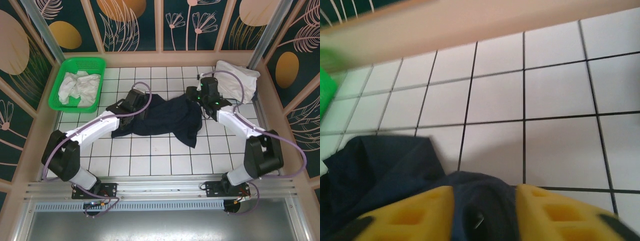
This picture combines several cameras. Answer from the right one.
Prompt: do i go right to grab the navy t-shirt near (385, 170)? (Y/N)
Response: N

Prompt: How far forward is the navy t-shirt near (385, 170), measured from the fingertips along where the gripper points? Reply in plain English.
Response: 19.8 cm in the pointing direction.

